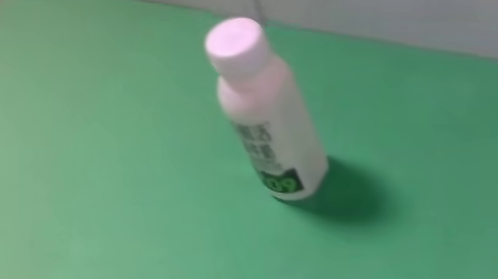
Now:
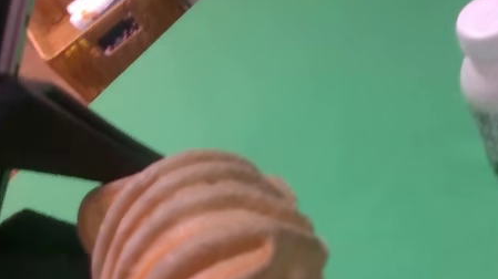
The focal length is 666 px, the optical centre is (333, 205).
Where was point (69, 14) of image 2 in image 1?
out of view
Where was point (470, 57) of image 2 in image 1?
[223, 75]
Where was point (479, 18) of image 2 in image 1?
[224, 39]
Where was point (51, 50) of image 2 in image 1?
out of view
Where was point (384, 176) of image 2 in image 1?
[160, 202]
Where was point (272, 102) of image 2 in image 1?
[33, 145]
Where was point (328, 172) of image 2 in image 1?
[102, 205]
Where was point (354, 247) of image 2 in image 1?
[137, 273]
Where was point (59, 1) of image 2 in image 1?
out of view
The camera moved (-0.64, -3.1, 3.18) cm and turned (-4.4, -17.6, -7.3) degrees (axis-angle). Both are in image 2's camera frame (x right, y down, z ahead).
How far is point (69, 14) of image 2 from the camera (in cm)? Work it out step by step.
Match in image 1: out of view, so can't triangulate
Depth by eye ≈ 152.8 cm
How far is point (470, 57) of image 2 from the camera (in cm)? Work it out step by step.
Match in image 1: (223, 75)
Lens distortion: small
Corrected for the turn = (223, 75) rotated by (4.4, 17.6, 7.3) degrees = (450, 21)
Shift in y = 21 - 57 = -36 px
Pixels from centre = 21 - 205 = -184 px
Depth = (focal length * move down - pixels from centre * move ahead) / shift = (666 * (-3.1) - (-184) * 3.18) / (-36) = (-2064.6 - (-585.12)) / (-36) = -1479.48 / (-36) = 41.1 cm
